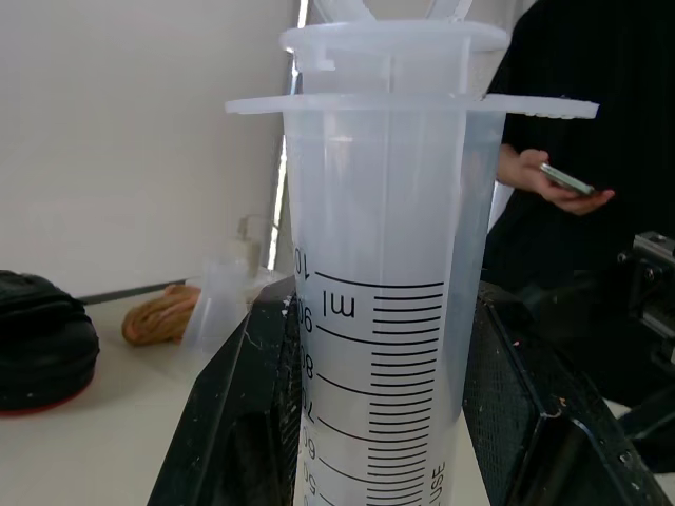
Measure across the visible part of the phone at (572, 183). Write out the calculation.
Physical size ≈ 8.8 cm
Endpoints: (540, 168), (592, 193)
Size in pixels = √((592 − 540)² + (193 − 168)²) = 58 px
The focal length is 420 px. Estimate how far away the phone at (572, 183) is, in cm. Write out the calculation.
Depth = focal length × physical size / size in pixels = 420 × 8.8 / 58 = 63.7 cm
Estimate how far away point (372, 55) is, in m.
0.064
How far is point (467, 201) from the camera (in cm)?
6.6
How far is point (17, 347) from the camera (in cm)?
32.5
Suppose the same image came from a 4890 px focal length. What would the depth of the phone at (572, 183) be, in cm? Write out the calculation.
Depth = focal length × physical size / size in pixels = 4890 × 8.8 / 58 = 741.9 cm
